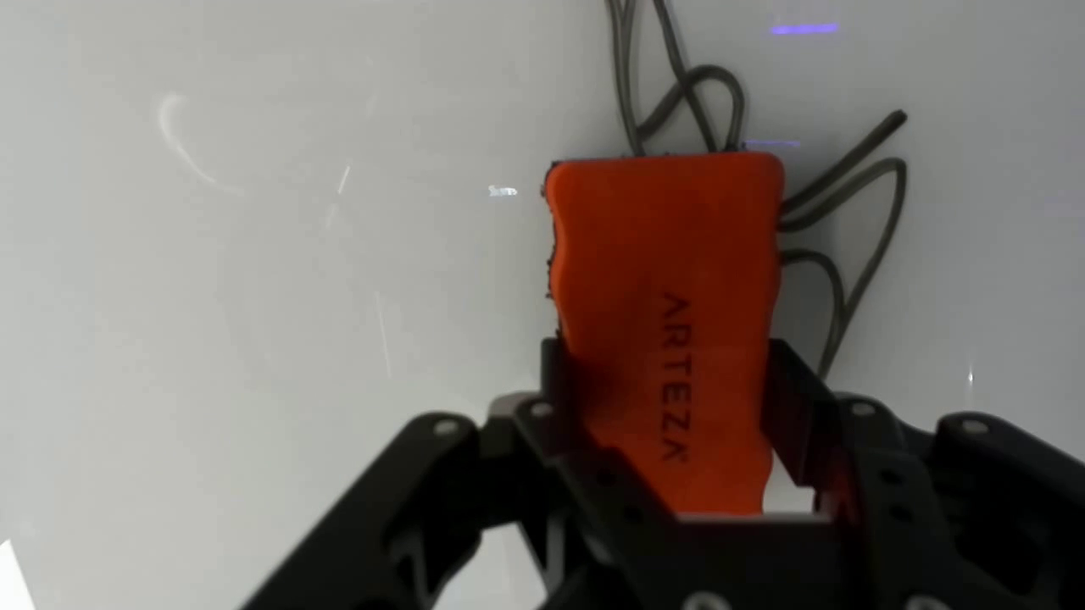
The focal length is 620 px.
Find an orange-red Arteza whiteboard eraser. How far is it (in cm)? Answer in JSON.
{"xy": [644, 314], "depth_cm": 14.7}
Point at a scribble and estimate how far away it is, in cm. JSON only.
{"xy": [839, 317], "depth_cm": 17.8}
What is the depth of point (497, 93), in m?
0.16
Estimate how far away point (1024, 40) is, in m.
0.16
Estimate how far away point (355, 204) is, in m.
0.17
